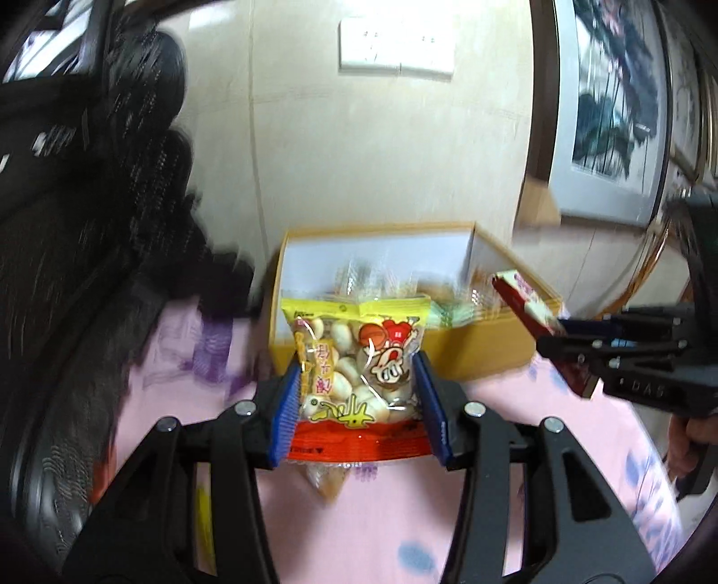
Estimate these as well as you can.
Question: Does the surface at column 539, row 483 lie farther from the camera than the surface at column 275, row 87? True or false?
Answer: false

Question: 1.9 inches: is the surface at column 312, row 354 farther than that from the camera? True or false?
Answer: true

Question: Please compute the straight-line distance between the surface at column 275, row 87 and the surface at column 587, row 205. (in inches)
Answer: 25.5 inches

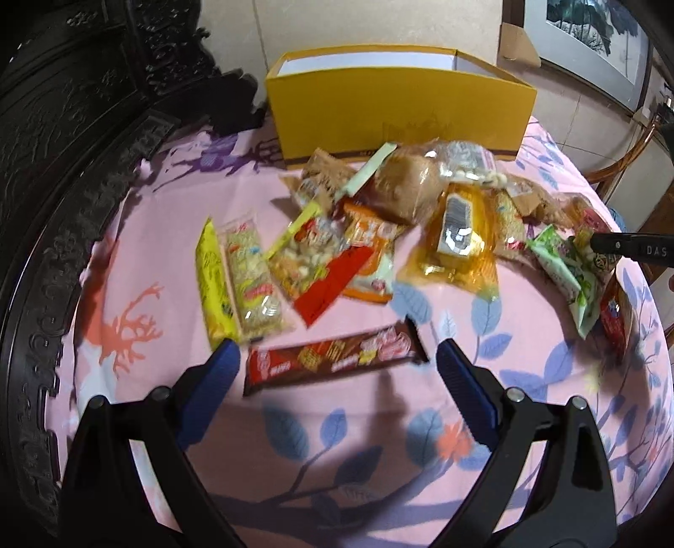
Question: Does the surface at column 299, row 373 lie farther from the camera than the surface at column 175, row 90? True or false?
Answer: false

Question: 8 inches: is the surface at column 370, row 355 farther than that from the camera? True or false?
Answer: false

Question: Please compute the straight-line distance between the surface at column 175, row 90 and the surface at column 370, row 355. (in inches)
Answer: 19.2 inches

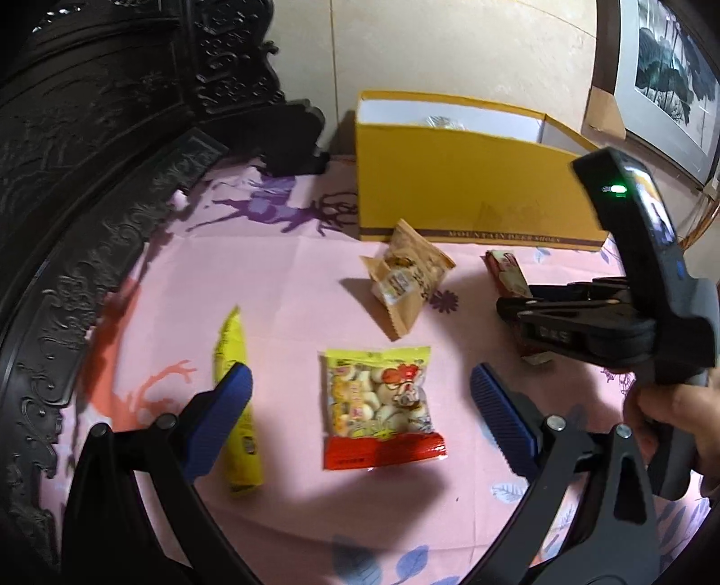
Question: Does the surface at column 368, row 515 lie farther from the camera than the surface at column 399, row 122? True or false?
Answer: false

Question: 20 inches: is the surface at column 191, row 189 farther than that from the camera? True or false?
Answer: false

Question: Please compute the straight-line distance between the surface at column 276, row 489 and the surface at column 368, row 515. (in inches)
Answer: 2.2 inches

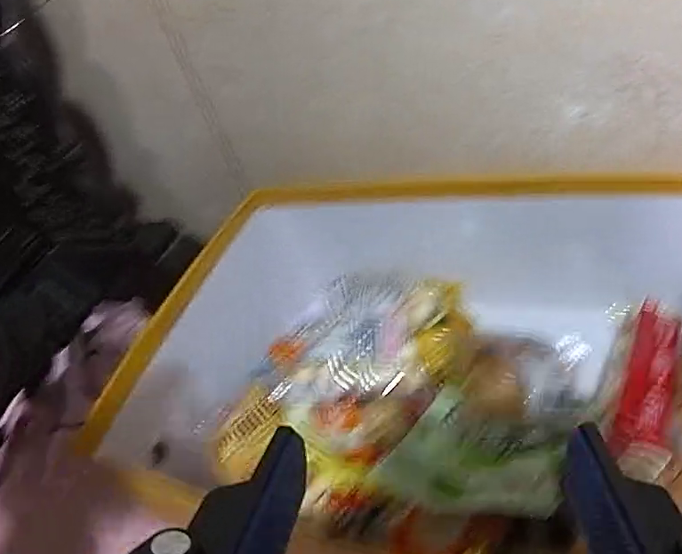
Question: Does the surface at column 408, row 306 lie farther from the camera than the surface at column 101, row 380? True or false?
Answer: false

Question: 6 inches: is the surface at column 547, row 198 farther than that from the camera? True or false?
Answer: true

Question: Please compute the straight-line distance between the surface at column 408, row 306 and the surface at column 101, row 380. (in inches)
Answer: 13.2 inches

